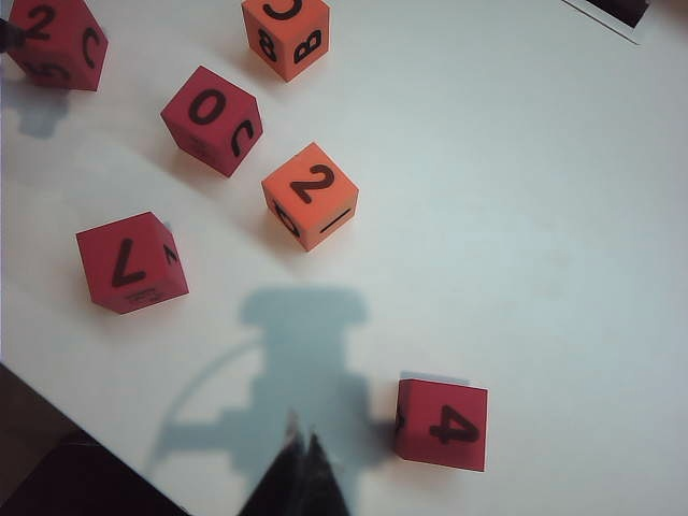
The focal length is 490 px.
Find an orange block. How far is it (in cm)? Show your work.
Position in the image: (312, 196)
Edges: (284, 163), (337, 227)
Size in the image = sqrt((337 - 284)^2 + (227 - 163)^2) = 83 px
Actual size: about 6.4 cm
Distance from the camera = focal length * actual size / size in the image = 490 * 6.4 / 83 = 37.8 cm
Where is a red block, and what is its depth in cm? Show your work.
Position in the image: (130, 257)
Edges: (118, 222), (143, 306)
Size in the image = sqrt((143 - 118)^2 + (306 - 222)^2) = 88 px
Actual size: about 6.3 cm
Distance from the camera = focal length * actual size / size in the image = 490 * 6.3 / 88 = 35.1 cm
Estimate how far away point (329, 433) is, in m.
0.353
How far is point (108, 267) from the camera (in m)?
0.325
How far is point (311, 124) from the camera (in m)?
0.422
